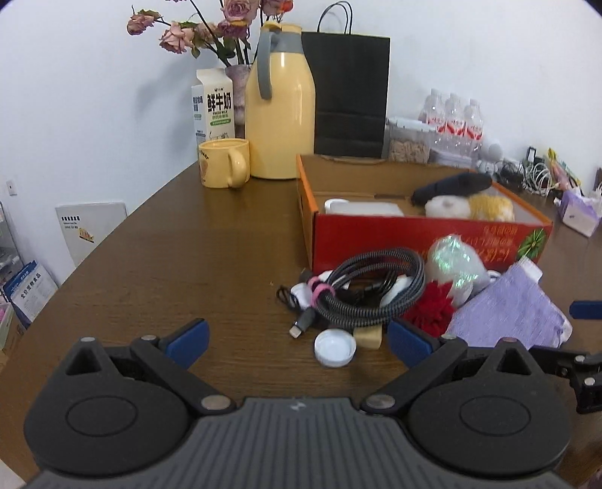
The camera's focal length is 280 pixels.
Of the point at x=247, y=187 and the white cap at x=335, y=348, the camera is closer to the white cap at x=335, y=348.
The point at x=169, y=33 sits 38.0 centimetres from the camera.
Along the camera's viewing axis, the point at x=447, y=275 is 21.3 centimetres out.
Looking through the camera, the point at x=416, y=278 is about 18.4 centimetres away.
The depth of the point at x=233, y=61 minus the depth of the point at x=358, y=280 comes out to 28.1 centimetres.
